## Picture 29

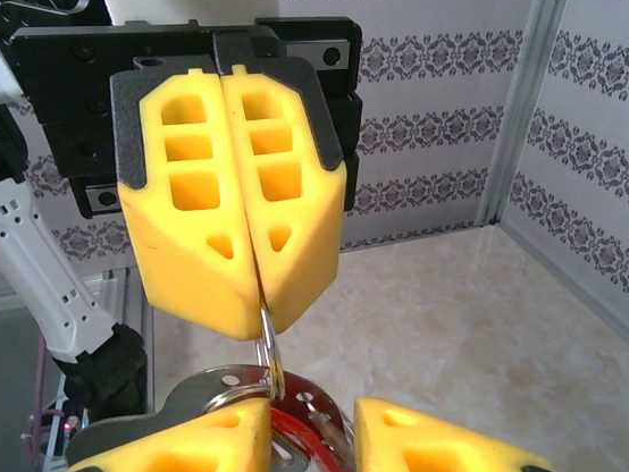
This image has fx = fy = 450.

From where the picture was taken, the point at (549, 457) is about 0.53 meters away.
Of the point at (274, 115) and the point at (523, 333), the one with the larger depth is the point at (523, 333).
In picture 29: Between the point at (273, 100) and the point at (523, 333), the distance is 0.70 meters.
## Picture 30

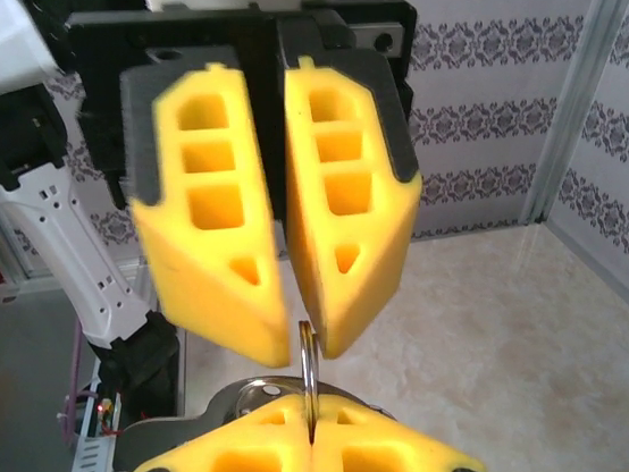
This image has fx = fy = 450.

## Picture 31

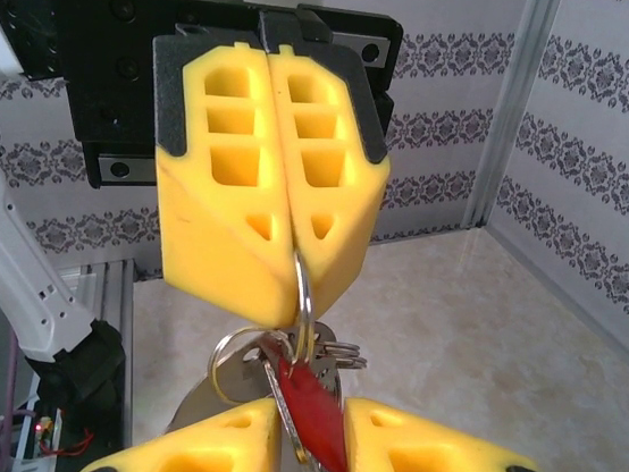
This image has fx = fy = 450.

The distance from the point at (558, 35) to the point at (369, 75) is 0.78 meters.
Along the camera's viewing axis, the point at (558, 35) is 0.76 meters out.
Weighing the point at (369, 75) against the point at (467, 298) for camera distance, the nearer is the point at (369, 75).
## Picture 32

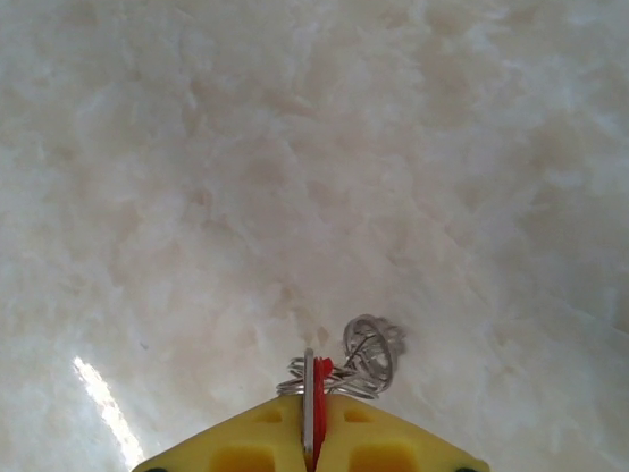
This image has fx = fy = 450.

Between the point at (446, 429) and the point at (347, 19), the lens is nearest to the point at (446, 429).
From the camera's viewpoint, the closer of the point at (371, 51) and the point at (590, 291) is the point at (590, 291).
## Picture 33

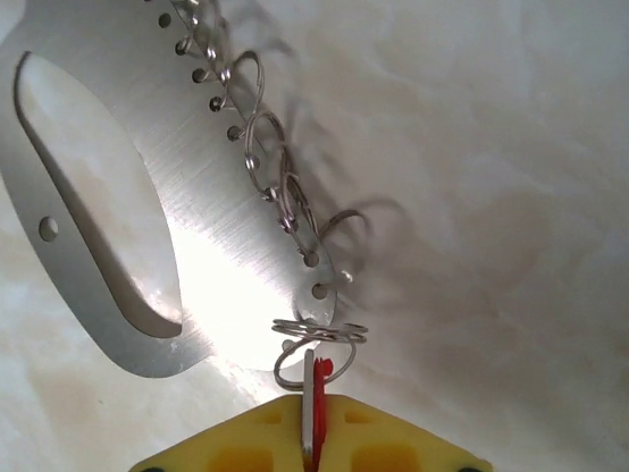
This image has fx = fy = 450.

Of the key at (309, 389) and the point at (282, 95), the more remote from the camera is the point at (282, 95).
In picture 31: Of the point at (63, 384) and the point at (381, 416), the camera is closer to the point at (381, 416).
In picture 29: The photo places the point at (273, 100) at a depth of 0.11 meters.
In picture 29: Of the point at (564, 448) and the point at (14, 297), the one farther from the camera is the point at (14, 297).
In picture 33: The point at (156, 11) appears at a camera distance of 0.14 meters.
